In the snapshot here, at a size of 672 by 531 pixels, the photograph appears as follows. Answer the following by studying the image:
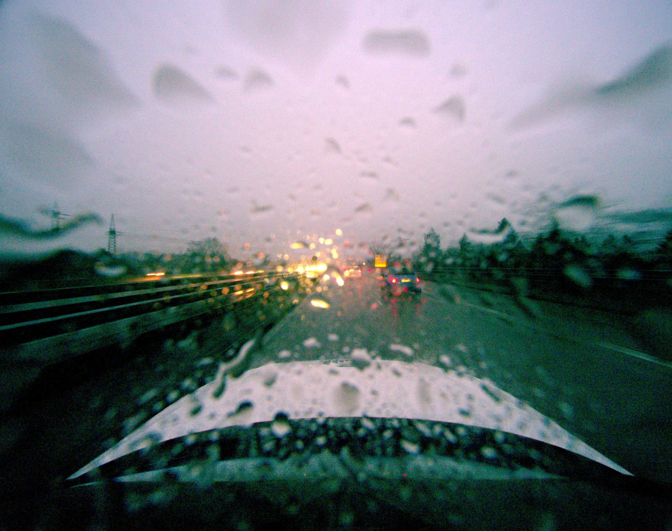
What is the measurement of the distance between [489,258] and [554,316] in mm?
14403

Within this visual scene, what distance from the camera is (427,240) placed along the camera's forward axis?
11.7 meters

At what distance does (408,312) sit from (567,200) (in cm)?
1680

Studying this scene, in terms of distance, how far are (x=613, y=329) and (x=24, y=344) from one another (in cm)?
970

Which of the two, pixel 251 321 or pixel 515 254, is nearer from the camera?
pixel 251 321

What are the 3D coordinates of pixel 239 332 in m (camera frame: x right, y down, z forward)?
(-2.25, 1.49, 5.57)

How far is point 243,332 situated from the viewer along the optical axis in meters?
5.54

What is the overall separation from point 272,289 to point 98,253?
39.4 meters

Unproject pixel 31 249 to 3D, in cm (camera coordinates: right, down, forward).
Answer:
(-3600, -168, 2924)

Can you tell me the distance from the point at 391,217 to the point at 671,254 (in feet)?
190

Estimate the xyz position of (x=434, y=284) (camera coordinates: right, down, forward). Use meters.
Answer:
(4.33, 0.95, 11.59)

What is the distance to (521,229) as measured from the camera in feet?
62.2

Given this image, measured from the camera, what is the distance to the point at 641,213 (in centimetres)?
1603

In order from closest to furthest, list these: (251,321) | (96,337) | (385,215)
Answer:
(96,337) → (251,321) → (385,215)

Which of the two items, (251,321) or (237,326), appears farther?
(251,321)

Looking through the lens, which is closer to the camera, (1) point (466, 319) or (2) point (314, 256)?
(1) point (466, 319)

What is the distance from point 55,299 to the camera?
3641 mm

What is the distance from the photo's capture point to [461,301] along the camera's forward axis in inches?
402

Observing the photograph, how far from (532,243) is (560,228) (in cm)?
220

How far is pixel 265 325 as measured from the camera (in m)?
6.39

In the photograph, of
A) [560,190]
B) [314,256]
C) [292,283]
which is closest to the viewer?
[292,283]

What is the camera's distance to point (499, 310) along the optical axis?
8.12m

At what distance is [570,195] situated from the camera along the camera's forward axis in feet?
60.4
